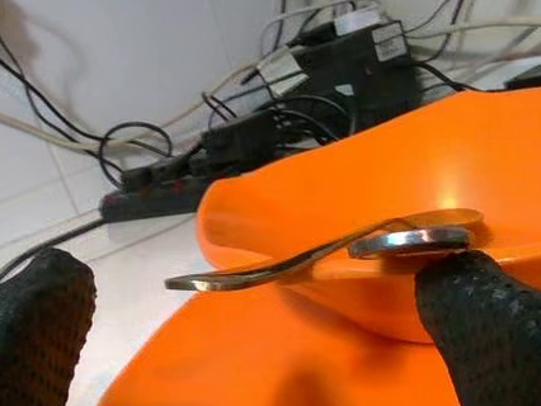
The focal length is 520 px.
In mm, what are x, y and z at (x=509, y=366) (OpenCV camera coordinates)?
(34, 23, 73)

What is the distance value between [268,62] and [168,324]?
44.9cm

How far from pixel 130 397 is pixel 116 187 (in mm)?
516

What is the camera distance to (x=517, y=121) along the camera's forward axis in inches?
9.85

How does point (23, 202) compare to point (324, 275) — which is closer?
point (324, 275)

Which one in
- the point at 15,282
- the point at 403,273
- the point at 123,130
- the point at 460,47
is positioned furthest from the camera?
the point at 123,130

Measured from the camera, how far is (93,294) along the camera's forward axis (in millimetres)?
97

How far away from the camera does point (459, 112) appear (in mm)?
272

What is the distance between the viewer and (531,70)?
18.90 inches

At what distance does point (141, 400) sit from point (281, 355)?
0.057 meters

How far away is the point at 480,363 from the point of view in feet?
0.261

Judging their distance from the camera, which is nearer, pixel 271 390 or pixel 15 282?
pixel 15 282

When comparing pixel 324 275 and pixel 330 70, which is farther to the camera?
pixel 330 70

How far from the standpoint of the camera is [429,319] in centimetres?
9.5

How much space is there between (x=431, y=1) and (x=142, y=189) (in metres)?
0.393

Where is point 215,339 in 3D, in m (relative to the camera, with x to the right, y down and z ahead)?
(-0.025, 0.061, 0.223)

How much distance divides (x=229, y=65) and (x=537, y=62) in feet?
1.304

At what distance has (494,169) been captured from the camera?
0.821 ft

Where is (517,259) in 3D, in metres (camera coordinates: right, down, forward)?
(0.052, 0.012, 0.111)

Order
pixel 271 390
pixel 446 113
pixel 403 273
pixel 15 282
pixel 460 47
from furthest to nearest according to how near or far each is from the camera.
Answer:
pixel 460 47, pixel 446 113, pixel 271 390, pixel 403 273, pixel 15 282

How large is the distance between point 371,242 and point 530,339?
0.031m

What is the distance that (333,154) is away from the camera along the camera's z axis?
28.1 cm

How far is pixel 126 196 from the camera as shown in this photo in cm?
55.0
